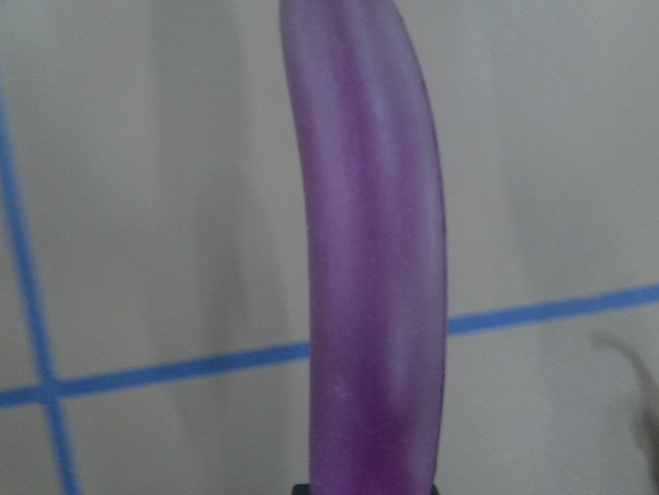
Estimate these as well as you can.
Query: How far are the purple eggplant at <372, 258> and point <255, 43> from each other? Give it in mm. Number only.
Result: 209
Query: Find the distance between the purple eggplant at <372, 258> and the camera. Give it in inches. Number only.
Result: 3.9
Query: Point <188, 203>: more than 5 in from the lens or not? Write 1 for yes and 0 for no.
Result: 1
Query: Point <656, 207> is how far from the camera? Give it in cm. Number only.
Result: 27.8
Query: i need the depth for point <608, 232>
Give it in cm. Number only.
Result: 27.7
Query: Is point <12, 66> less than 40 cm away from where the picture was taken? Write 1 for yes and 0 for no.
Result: 1
